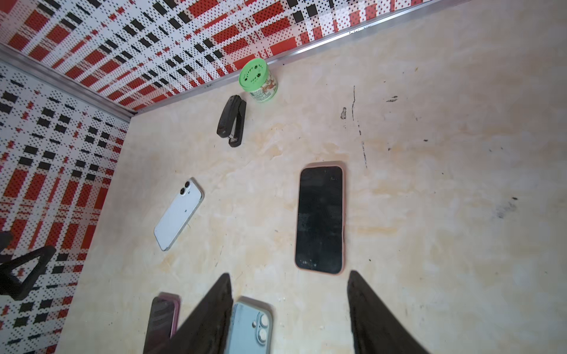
Operator: which is narrower irl: the black phone at pixel column 319, row 235 or the black stapler?
Robot: The black stapler
Operator: Getting the black stapler to the black phone at pixel column 319, row 235 means moving it which way on screen, right or left?
Robot: Right
Operator: Horizontal direction for moving the pink phone case at pixel column 329, row 164 to the silver phone at pixel column 184, row 205? (left/right)
Robot: Left
Operator: Compared to the black stapler, which way vertically is the silver phone at pixel column 184, row 205 in the image, down or up?
Robot: Down
Operator: If the black phone at pixel column 319, row 235 were slid to the pink phone case at pixel column 329, row 164, which way would it move in the image, down or up?
Robot: Up
